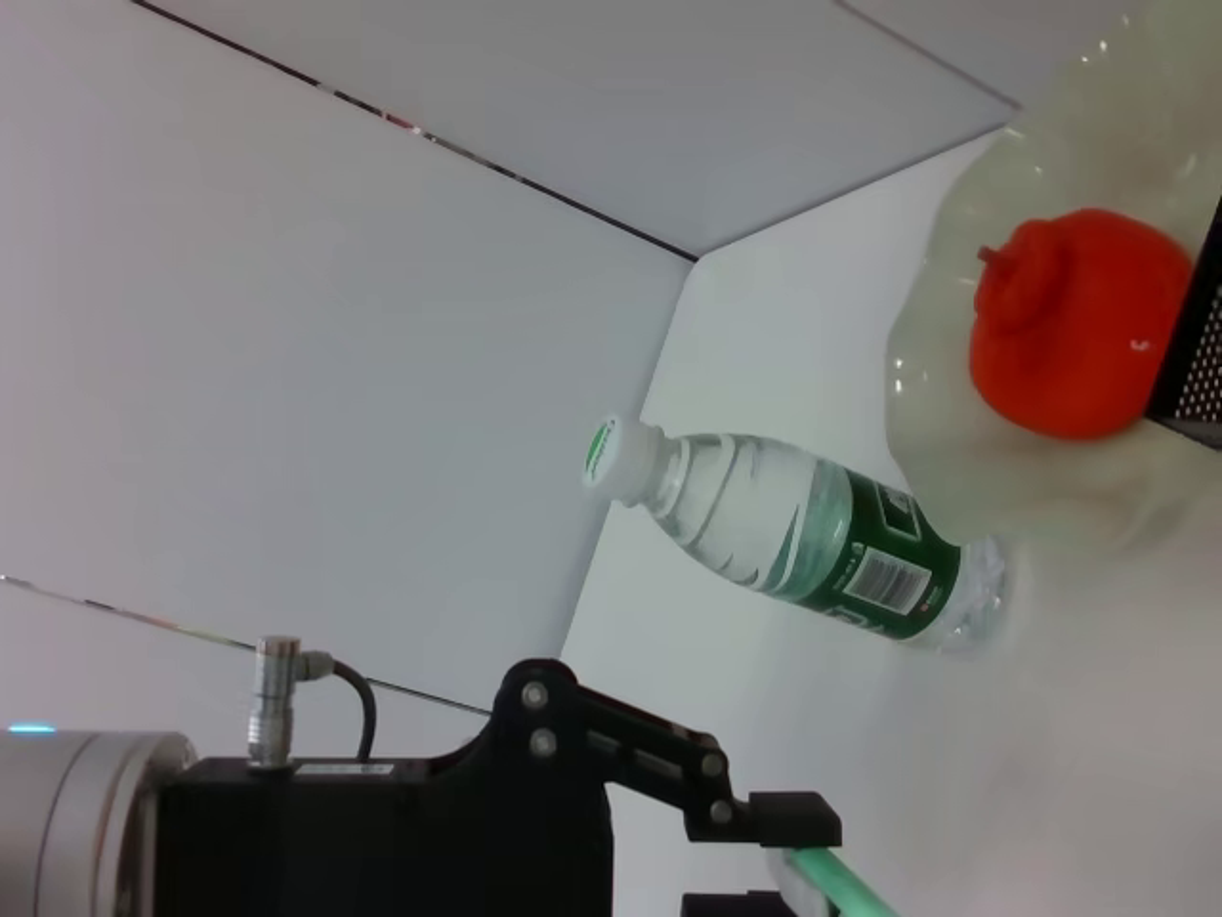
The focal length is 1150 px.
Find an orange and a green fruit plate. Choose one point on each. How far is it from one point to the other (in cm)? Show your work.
Orange: at (1068, 342), depth: about 42.7 cm
Green fruit plate: at (946, 449), depth: about 47.4 cm
Offset in the image plane: about 5.0 cm
Depth offset = 47.4 - 42.7 = 4.7 cm
Total distance = sqrt(offset in the image plane^2 + depth offset^2) = sqrt(5.0^2 + 4.7^2) = 6.9 cm
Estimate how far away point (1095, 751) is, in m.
0.408
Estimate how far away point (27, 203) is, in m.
0.793
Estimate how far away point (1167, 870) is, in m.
0.366
